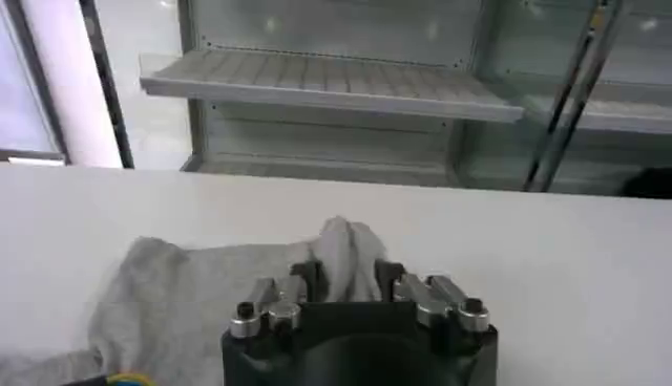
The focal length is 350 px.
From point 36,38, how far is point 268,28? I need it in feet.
3.7 feet

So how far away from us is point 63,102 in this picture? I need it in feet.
4.8 feet

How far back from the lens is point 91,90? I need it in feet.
4.8 feet

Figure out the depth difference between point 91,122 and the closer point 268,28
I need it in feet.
2.2 feet

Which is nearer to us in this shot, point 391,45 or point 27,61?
Point 391,45

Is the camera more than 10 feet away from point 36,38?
Nope

